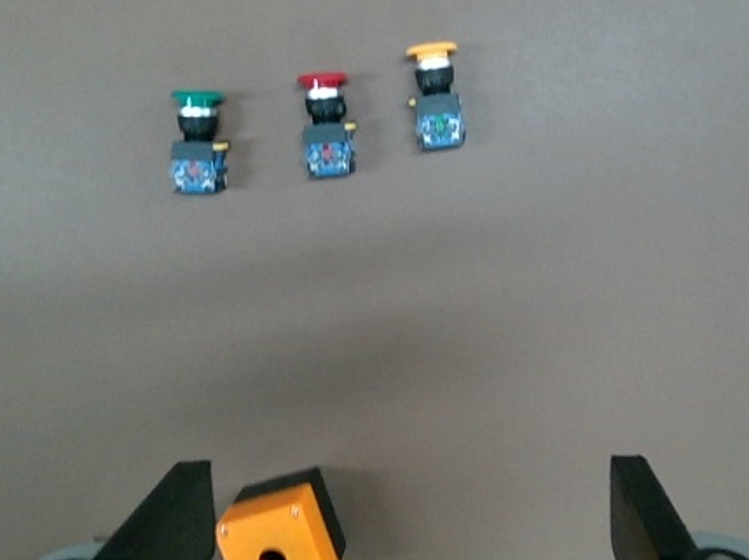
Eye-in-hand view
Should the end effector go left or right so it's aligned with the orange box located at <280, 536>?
left
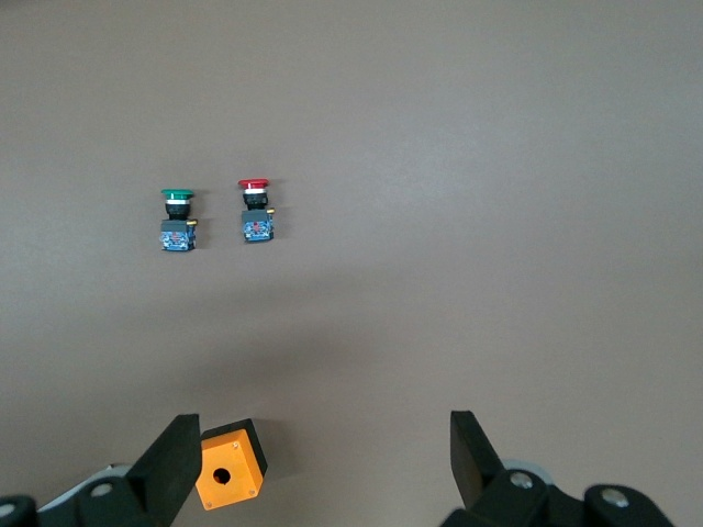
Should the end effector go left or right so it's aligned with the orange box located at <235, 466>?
left
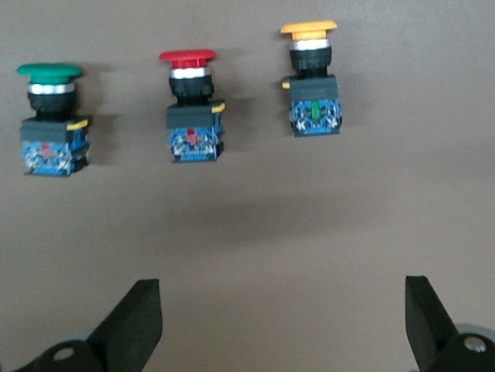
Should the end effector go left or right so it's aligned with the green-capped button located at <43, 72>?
left
